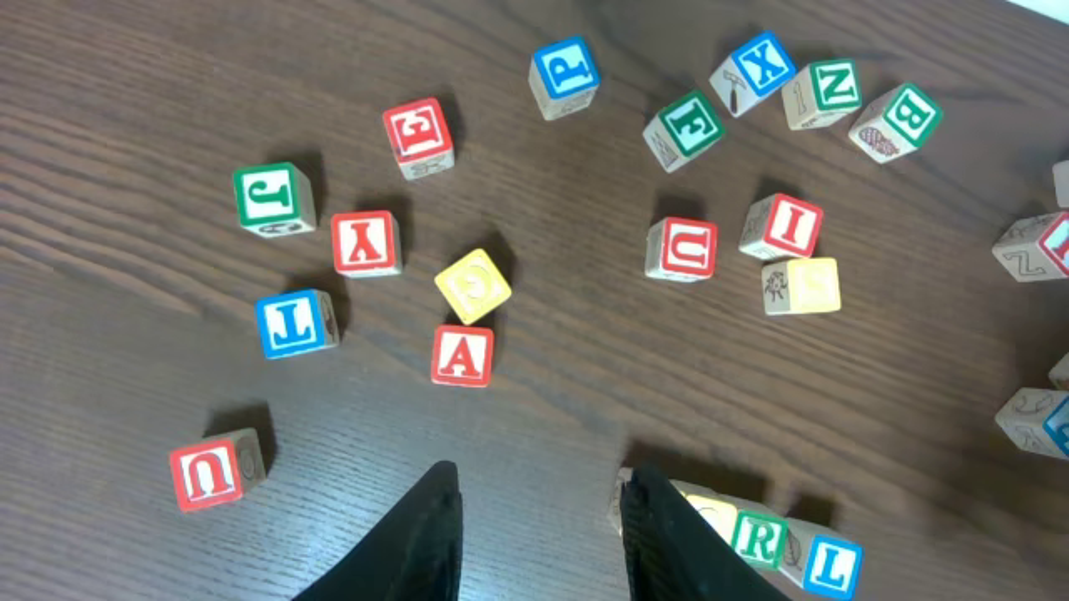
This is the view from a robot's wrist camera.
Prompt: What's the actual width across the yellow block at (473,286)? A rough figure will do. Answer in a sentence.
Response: Side to side, the width of the yellow block at (473,286) is about 3cm.

